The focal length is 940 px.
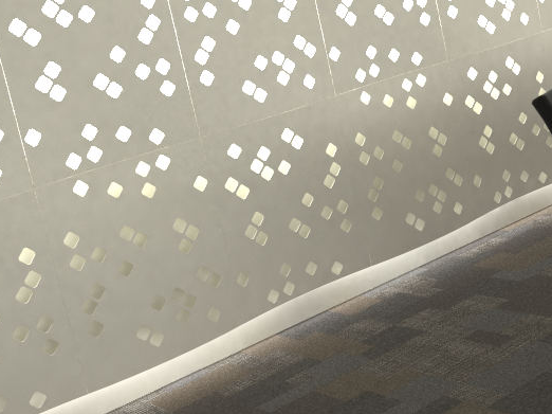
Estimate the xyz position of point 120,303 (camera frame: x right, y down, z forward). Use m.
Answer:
(-0.49, 0.30, 2.92)

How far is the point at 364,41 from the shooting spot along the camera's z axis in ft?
11.4

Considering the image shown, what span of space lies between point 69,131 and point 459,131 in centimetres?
167

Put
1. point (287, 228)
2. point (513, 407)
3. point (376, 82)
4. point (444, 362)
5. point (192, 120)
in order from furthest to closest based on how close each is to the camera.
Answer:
1. point (376, 82)
2. point (287, 228)
3. point (192, 120)
4. point (444, 362)
5. point (513, 407)

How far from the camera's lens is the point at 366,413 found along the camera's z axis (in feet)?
8.50

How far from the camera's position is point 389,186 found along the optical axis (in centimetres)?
356

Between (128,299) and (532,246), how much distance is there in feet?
5.40

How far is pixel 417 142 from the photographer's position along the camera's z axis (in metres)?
3.65

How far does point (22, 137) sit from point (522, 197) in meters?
2.29

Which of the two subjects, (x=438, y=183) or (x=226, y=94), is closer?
(x=226, y=94)

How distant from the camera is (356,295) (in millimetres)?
3570

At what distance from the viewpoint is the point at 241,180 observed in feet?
10.4

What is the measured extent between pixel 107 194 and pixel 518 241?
174 centimetres

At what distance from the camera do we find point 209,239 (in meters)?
3.11

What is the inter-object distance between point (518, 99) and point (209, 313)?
168cm

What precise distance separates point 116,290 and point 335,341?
0.76 metres

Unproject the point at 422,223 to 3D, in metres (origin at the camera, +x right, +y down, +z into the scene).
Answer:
(0.58, 0.07, 3.76)

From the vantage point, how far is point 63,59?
9.10 ft

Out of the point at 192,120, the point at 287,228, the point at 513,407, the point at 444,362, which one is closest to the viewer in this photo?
the point at 513,407

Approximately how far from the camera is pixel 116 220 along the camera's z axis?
9.56 ft

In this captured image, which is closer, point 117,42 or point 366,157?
point 117,42

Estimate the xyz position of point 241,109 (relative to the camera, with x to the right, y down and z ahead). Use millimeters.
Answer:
(-116, -328, 3141)

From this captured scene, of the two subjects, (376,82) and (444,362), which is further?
(376,82)
